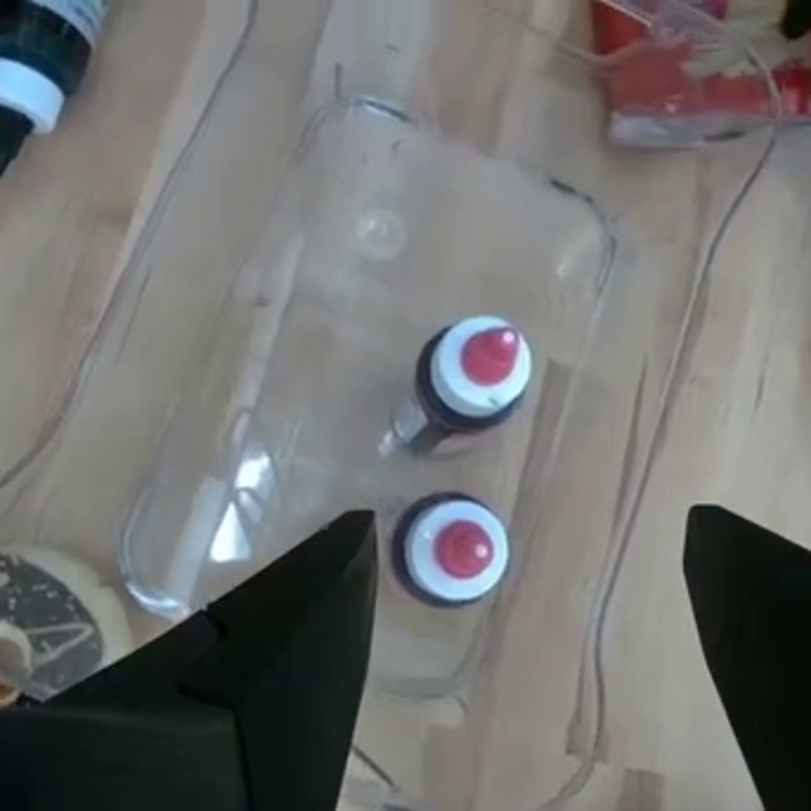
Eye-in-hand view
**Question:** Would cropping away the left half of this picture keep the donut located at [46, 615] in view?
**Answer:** No

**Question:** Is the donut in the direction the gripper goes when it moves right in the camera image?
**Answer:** No

